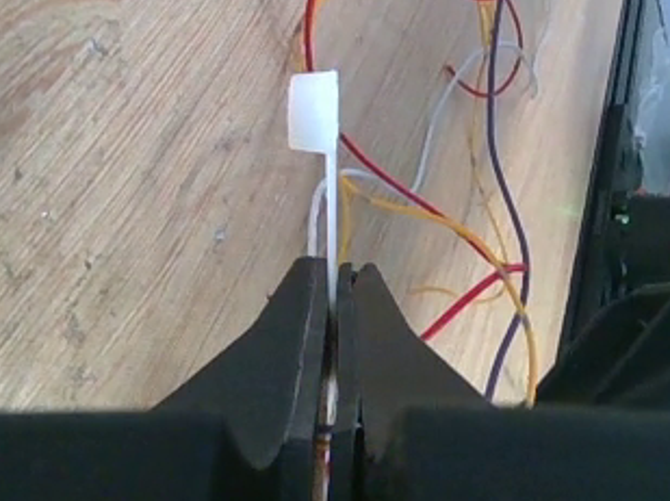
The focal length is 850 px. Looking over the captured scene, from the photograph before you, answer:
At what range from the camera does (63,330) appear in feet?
0.575

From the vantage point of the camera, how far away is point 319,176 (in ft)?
0.853

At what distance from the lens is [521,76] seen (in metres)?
0.426

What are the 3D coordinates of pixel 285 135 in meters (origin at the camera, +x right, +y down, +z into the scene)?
(-0.014, -0.034, 0.245)

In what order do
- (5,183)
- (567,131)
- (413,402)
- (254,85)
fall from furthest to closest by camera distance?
(567,131) > (254,85) > (5,183) > (413,402)

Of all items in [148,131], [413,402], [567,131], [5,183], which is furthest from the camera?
[567,131]

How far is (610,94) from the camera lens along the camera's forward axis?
1.939 ft

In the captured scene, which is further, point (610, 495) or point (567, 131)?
point (567, 131)

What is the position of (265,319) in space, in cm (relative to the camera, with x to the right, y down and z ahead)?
(-0.9, 0.9, 11.0)

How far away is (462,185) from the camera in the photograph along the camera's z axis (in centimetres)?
35.7

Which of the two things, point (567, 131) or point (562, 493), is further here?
point (567, 131)

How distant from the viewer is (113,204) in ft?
0.613

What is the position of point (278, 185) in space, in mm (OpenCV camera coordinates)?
(-16, -19, 241)

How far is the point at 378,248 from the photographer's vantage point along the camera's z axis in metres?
0.293

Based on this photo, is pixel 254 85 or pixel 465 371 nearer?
pixel 254 85

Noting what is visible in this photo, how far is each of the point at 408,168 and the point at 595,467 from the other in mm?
284

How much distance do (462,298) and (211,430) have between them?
323 mm

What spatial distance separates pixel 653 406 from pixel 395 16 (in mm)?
165

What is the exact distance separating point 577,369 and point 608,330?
17 millimetres

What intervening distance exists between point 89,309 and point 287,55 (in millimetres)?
101

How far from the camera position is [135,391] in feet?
0.635

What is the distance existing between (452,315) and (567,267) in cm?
16.8

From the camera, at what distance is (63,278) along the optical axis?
6.90 inches
